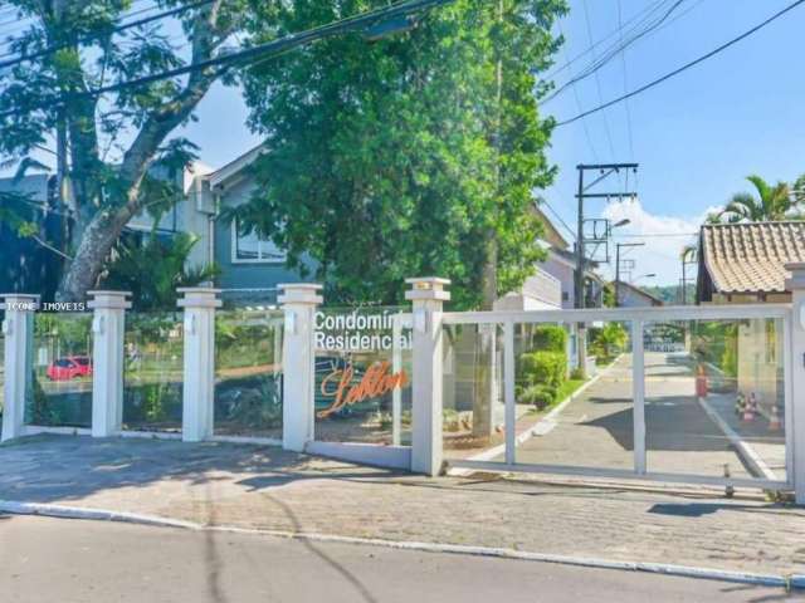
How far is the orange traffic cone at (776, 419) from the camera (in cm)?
934.4
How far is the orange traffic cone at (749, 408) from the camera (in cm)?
967.2
